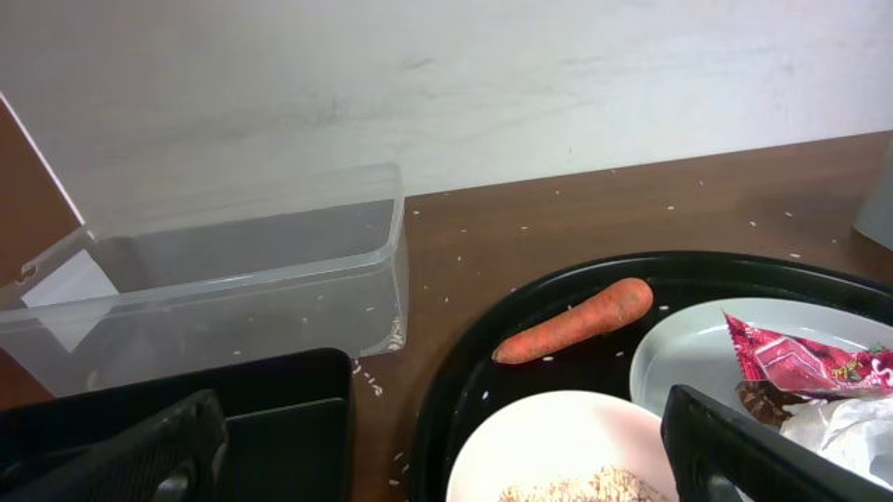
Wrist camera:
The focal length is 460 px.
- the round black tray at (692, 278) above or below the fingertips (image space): above
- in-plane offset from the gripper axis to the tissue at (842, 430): 188 mm to the right, 97 mm down
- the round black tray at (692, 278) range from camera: 377 mm
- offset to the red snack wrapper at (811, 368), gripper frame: 204 mm to the right, 97 mm down, 126 mm forward
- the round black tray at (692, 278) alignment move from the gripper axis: 205 mm to the right, 114 mm down
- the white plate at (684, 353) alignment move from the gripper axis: 159 mm to the right, 122 mm down
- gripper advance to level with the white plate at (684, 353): 171 mm
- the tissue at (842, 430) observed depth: 213 mm
